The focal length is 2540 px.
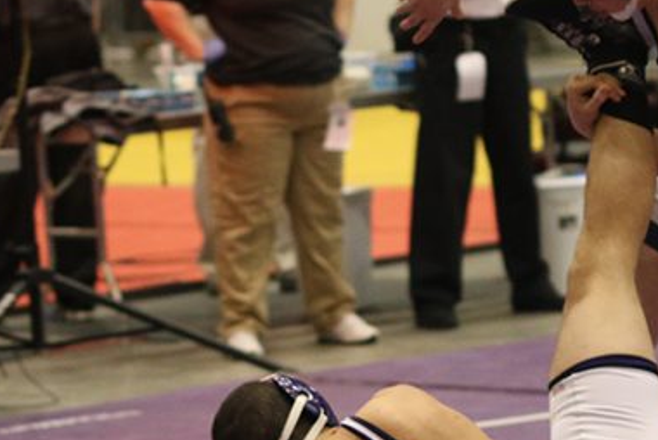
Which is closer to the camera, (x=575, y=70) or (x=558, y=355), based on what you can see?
(x=558, y=355)

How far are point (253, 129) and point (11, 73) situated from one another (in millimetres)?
1597

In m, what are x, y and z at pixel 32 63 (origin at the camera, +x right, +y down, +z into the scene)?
(-1.25, -0.66, 10.71)

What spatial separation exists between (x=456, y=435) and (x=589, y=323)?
413 millimetres

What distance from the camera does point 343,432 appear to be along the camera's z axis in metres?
5.06

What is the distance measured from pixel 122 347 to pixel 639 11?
5.08 m

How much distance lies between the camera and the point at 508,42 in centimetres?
1032

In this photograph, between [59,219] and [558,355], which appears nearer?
[558,355]

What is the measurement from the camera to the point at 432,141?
10.3 metres

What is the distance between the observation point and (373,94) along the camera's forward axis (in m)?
10.6

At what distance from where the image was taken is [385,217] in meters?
13.7

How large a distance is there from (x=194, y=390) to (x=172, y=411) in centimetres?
41

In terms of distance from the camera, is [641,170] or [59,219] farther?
[59,219]

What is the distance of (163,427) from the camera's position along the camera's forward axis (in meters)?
8.33

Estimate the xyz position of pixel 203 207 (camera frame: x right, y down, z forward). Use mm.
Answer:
(-561, -58, 11352)

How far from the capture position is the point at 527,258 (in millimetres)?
10541

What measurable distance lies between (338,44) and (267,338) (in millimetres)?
1232

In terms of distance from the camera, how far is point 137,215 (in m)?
14.3

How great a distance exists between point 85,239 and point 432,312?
6.29 ft

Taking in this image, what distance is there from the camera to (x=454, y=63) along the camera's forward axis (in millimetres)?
10156

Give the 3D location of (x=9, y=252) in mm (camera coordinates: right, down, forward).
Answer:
(-1189, 119, 9461)
